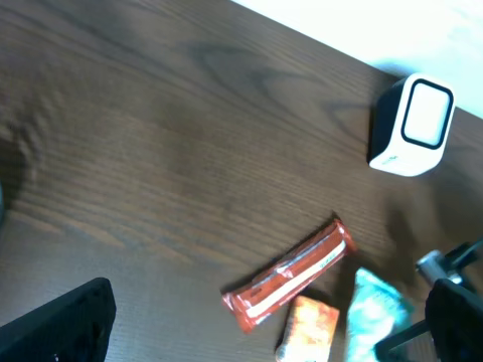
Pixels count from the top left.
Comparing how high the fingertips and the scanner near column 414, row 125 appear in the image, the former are lower.
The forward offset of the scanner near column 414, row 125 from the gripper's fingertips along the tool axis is 33.8 cm.
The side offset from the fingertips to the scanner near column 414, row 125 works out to 18.5 cm right.
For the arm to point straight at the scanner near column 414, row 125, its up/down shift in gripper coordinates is 4.6 cm down.
